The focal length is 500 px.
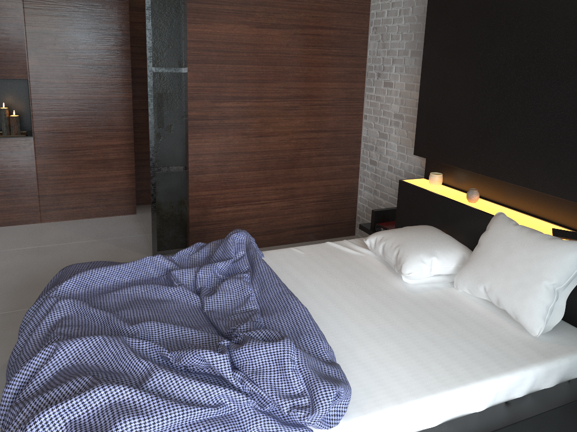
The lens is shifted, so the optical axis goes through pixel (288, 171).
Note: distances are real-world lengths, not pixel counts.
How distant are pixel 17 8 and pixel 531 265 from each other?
4.22m

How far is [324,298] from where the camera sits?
7.80 feet

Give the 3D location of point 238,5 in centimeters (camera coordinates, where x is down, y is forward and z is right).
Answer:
(-121, 363, -36)

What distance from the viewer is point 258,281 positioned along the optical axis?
218 cm

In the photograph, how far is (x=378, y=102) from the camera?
159 inches

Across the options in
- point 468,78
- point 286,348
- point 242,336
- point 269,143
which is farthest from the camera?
point 269,143

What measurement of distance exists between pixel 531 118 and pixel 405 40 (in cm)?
141

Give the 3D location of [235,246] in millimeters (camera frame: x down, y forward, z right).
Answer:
(369, 2463, -261)

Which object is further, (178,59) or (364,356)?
(178,59)

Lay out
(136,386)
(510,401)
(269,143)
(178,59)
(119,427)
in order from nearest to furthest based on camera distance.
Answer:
(119,427) < (136,386) < (510,401) < (178,59) < (269,143)

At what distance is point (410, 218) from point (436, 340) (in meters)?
1.31

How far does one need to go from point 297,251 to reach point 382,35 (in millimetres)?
1977

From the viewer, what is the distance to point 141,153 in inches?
200

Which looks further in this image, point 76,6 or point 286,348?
point 76,6

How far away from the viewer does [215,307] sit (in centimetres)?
210

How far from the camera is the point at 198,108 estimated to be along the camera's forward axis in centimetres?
367

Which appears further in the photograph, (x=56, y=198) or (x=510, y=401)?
(x=56, y=198)

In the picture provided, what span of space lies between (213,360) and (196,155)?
2.36 m

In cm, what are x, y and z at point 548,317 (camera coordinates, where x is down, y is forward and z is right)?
(62, 211, 110)

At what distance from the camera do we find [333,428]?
155cm

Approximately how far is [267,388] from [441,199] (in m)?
1.86

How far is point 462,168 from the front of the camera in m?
2.99

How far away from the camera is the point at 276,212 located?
4133 millimetres
